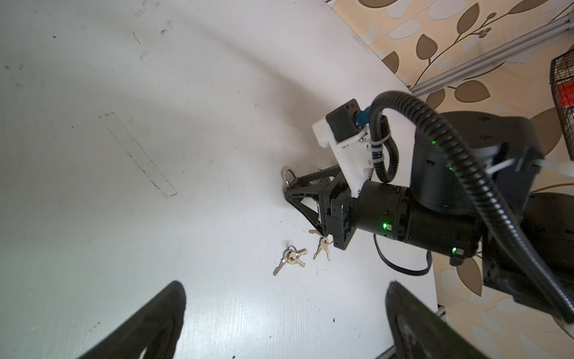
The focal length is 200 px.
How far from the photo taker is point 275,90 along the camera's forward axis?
0.322 m

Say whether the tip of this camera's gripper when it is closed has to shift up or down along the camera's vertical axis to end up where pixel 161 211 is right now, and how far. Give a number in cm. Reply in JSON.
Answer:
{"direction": "up", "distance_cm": 2.1}

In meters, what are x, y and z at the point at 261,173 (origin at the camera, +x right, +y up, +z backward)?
(-0.036, 0.008, -0.282)

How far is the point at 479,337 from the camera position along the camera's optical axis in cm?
58.4

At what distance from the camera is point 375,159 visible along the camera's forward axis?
0.630ft

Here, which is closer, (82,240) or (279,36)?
(82,240)

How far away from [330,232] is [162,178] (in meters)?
0.193

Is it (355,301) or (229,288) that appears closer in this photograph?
(229,288)

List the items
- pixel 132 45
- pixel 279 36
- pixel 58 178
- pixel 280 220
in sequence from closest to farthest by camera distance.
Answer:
1. pixel 58 178
2. pixel 132 45
3. pixel 280 220
4. pixel 279 36

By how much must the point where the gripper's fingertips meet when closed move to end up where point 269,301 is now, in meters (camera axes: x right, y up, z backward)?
(-0.022, -0.098, -0.166)

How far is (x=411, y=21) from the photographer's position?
1.778 feet

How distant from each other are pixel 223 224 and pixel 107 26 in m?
0.219

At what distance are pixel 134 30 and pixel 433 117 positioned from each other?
0.926 feet

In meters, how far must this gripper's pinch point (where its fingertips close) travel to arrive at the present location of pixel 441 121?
0.108

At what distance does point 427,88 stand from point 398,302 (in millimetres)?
915

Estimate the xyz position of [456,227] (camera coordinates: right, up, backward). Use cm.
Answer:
(14.8, -4.0, -17.5)

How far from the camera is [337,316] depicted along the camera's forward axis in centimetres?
33.4

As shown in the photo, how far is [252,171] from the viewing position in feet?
0.895

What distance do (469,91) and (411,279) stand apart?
62.6 cm

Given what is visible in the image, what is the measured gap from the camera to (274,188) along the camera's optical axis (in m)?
0.292

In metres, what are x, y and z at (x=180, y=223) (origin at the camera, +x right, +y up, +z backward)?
(-0.111, -0.043, -0.210)

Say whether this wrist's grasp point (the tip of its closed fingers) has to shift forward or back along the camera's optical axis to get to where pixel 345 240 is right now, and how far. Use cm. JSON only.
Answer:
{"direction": "forward", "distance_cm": 14.1}

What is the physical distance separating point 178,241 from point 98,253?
6.0 cm

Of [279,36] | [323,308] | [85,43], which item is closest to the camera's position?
[85,43]

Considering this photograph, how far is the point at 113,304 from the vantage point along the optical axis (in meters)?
0.169

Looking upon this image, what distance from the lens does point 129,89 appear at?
199 mm

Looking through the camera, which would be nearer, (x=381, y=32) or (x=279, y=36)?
(x=279, y=36)
